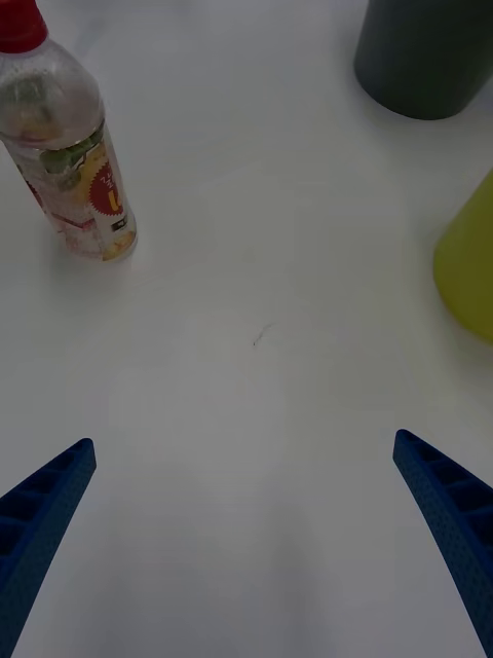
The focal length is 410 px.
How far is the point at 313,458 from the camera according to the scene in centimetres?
32.0

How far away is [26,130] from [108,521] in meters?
0.254

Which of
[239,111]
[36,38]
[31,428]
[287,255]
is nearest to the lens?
[36,38]

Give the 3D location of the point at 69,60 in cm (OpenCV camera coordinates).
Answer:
(-9.5, -15.0, 22.0)

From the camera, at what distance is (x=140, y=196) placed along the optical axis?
38.5cm

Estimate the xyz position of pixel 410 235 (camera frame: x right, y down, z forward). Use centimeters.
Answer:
(17.3, -9.9, 41.3)

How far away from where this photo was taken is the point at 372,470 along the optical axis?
32.5 centimetres

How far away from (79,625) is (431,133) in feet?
1.893

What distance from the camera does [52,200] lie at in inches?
10.94

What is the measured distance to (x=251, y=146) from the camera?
0.429 metres

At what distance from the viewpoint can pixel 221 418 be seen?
319mm

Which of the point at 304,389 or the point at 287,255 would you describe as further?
the point at 287,255

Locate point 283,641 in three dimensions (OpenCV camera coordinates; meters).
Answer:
(0.028, 0.211, 0.272)

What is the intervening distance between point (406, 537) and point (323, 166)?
0.361m

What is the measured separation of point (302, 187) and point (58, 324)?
10.68 inches

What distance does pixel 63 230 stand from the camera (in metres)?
0.318

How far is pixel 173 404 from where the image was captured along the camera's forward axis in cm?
31.7

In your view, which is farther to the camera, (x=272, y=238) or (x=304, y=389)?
(x=272, y=238)

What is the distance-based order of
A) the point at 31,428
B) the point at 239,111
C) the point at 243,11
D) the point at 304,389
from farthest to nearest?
the point at 243,11 → the point at 239,111 → the point at 304,389 → the point at 31,428

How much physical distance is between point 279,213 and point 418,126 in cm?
22.2

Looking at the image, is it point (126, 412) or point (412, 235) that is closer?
point (126, 412)

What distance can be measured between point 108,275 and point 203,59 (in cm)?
30.3

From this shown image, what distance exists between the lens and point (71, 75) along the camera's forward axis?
220 millimetres
